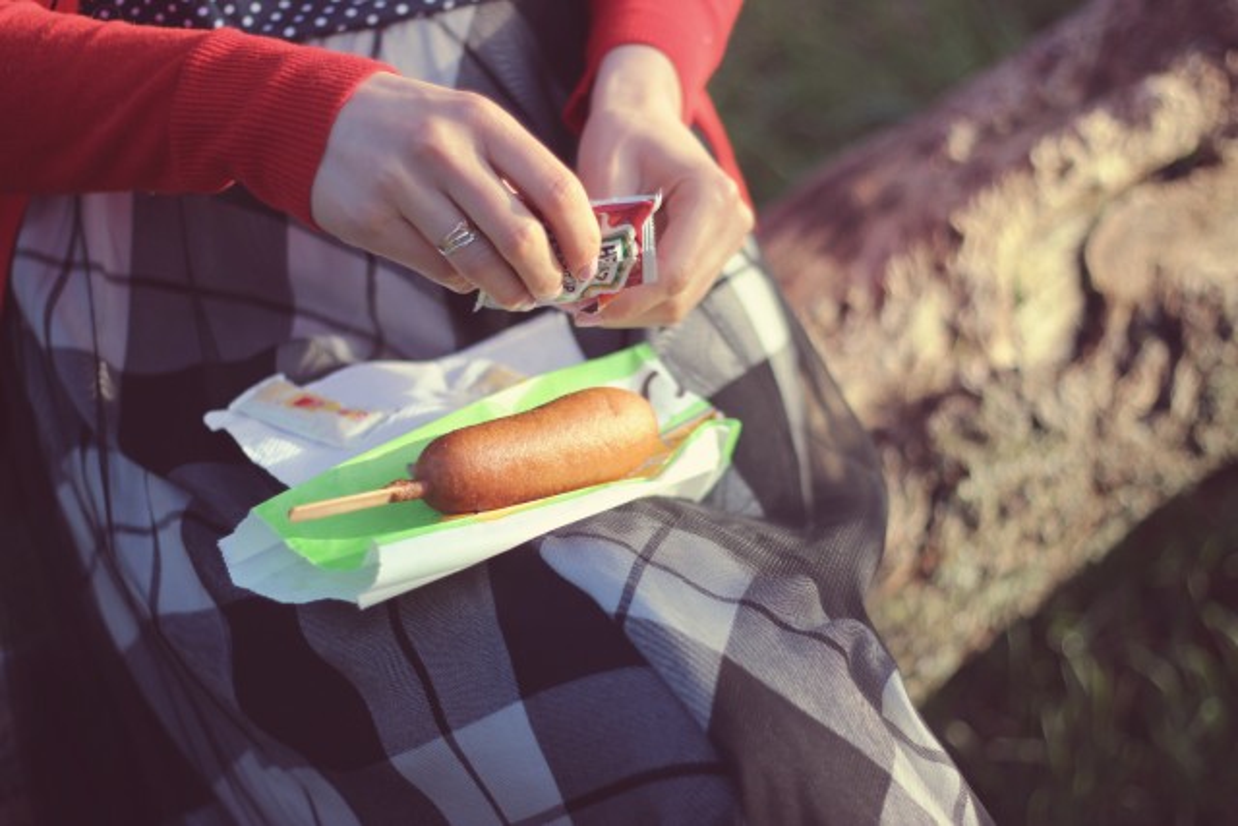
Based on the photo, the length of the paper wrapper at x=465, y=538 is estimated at 19.2 cm.
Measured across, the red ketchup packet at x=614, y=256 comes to 3.6 cm.
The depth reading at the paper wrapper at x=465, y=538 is 68.1 cm.
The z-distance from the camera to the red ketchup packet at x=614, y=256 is 71.9 cm.
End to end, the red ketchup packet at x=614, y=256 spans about 8.0 cm.
